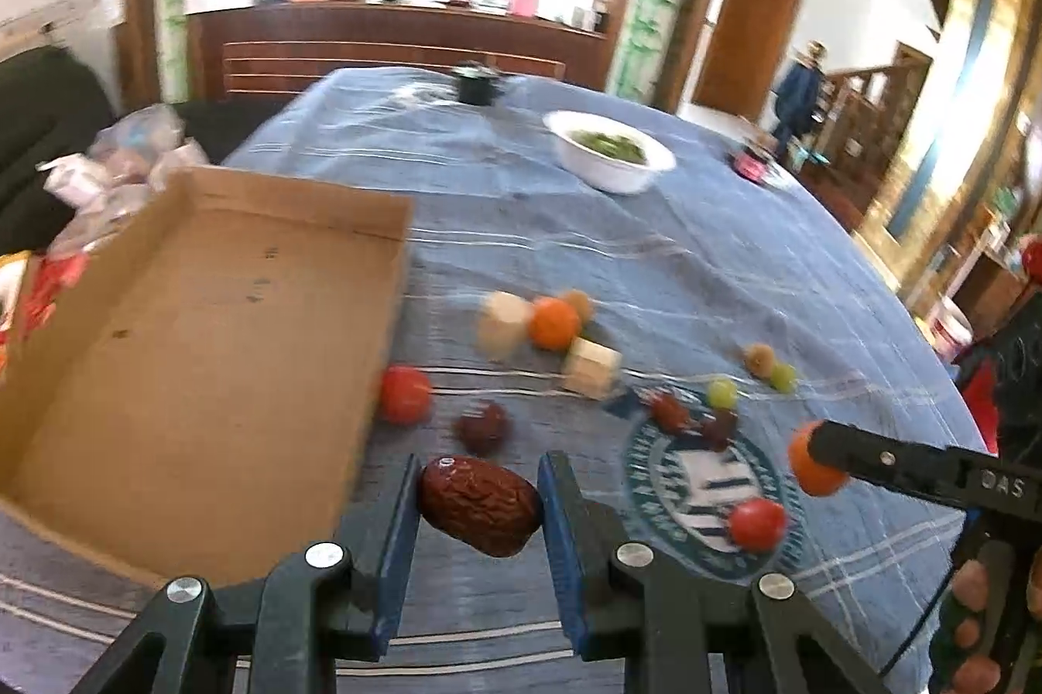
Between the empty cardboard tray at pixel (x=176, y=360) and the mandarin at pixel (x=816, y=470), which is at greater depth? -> That's the empty cardboard tray.
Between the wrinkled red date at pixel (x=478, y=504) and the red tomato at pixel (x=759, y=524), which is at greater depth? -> That's the red tomato.
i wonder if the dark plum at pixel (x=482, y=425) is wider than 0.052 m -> no
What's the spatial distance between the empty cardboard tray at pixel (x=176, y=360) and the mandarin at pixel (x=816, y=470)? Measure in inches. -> My estimate is 13.5 in.
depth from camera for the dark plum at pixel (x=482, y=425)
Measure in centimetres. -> Maybe 24.3 cm.
